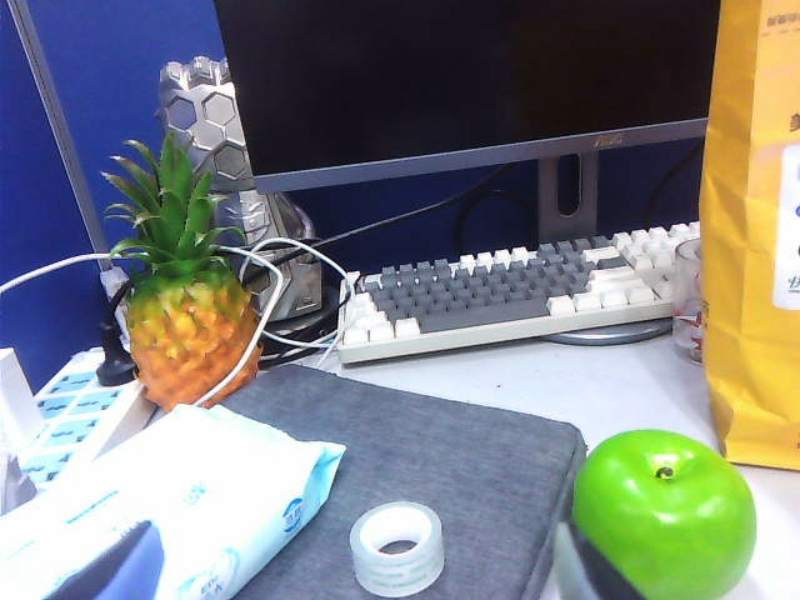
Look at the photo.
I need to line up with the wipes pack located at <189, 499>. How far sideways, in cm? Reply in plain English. The lateral offset of the wipes pack located at <189, 499> from the gripper fingertips is 10.6 cm to the left.
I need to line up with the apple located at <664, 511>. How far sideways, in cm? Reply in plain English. The lateral offset of the apple located at <664, 511> from the gripper fingertips is 11.7 cm to the right.
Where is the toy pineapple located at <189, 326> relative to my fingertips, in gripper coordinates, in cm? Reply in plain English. In the end effector's own frame, reaching the toy pineapple located at <189, 326> takes a move of 16.1 cm to the left, 14.6 cm down and 30.1 cm forward.
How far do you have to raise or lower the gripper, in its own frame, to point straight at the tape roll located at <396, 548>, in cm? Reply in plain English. For the arm to point straight at the tape roll located at <396, 548>, its up/down shift in the end effector's frame is 17.2 cm down.
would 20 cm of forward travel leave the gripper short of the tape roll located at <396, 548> nope
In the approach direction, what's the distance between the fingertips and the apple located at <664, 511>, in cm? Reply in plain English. For the fingertips to be even with the apple located at <664, 511>, the arm must advance 10.7 cm.
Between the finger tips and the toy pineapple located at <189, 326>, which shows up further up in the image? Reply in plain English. The toy pineapple located at <189, 326> is further up in the image.
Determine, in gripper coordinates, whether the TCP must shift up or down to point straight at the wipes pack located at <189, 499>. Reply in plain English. In the gripper's frame, pointing straight at the wipes pack located at <189, 499> requires the gripper to move down.
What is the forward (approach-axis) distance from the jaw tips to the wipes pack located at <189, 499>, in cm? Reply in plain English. Only counting the approach direction, the wipes pack located at <189, 499> is forward of the fingertip plane by 14.2 cm.
